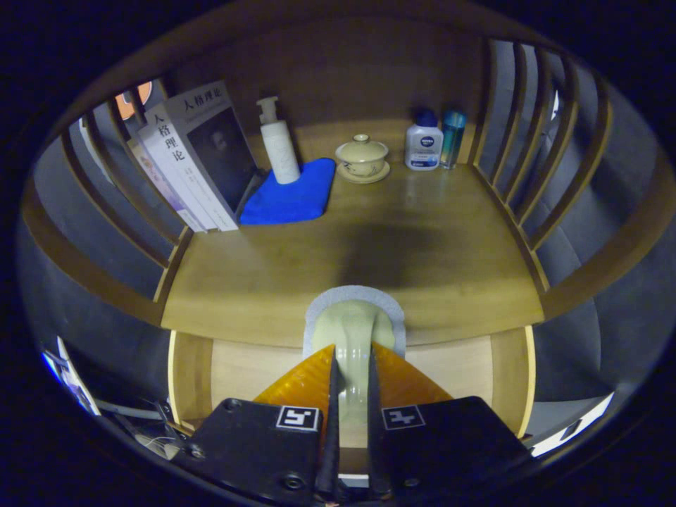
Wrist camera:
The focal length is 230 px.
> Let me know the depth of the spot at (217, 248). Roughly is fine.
It's roughly 0.32 m from the lens.
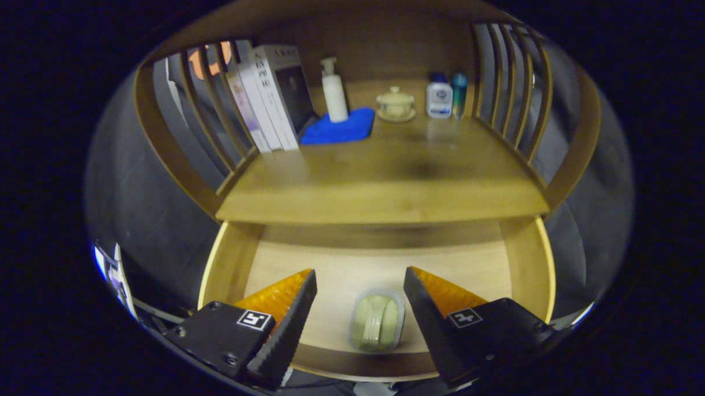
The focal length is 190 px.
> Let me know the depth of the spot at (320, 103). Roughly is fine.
It's roughly 0.41 m from the lens.
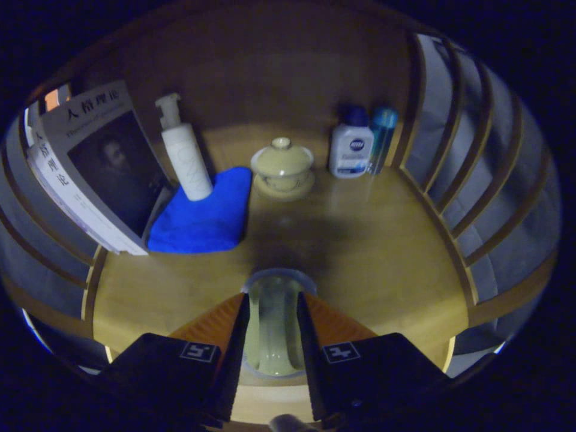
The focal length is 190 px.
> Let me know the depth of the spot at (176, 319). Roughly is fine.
It's roughly 0.15 m from the lens.
